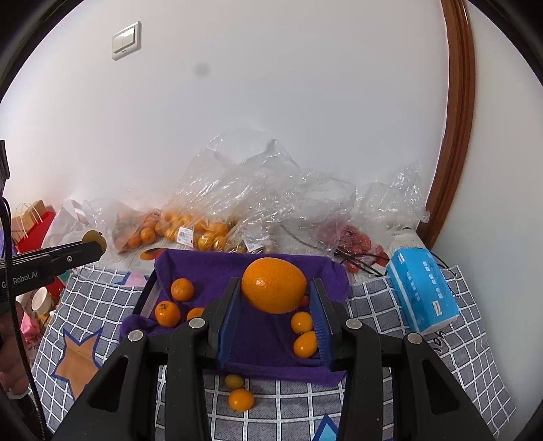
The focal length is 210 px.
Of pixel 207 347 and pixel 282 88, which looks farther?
pixel 282 88

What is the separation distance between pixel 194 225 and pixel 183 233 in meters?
0.03

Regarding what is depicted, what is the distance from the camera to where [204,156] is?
1.134ft

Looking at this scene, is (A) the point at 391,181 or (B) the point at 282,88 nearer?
(B) the point at 282,88

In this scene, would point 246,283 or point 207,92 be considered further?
point 207,92

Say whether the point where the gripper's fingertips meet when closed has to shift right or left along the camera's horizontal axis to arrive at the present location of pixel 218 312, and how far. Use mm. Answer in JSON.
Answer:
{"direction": "left", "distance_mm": 26}

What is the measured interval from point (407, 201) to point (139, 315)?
0.54 meters

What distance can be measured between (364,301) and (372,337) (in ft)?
0.96

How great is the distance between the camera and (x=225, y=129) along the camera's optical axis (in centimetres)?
39.7

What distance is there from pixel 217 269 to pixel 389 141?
46.1 cm

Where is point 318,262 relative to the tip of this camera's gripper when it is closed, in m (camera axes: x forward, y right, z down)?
(0.233, 0.076, 0.019)

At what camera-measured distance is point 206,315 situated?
82 millimetres

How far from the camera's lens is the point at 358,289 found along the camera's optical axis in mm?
341

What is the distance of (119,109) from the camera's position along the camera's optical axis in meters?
0.34

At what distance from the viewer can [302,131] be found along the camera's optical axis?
399mm

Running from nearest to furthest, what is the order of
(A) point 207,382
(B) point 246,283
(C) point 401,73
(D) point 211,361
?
(D) point 211,361, (B) point 246,283, (A) point 207,382, (C) point 401,73

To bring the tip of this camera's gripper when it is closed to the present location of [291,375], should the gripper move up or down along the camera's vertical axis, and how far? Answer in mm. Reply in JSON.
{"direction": "down", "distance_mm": 142}

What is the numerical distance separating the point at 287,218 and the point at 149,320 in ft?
0.96

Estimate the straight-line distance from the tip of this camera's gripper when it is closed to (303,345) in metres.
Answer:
0.17

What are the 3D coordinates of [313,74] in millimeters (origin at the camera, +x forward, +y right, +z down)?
(324, 76, -308)

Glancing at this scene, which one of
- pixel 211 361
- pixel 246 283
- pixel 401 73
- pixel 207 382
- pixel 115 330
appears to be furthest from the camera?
pixel 401 73

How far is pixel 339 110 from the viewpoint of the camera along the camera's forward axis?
14.48 inches

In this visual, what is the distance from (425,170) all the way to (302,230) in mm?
383

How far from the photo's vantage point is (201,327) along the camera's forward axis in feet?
0.24

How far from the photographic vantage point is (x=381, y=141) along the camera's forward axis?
0.40 m

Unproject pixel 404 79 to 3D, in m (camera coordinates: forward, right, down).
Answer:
(0.303, 0.286, -0.332)

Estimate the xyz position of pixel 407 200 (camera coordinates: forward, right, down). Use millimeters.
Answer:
(369, 275, -61)
